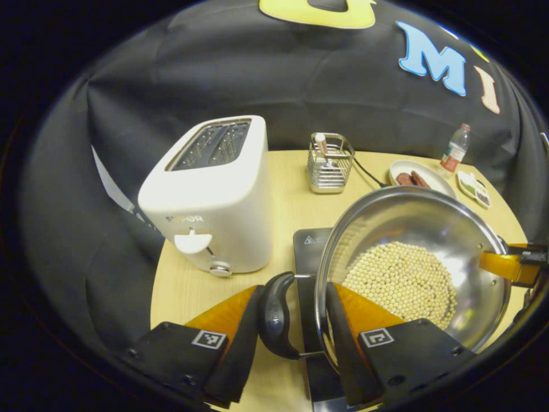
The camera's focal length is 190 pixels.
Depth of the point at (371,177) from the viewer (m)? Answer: 0.392 metres.
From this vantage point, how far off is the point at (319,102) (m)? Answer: 0.398 metres.
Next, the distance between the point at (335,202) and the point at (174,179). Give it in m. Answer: 0.296 metres.
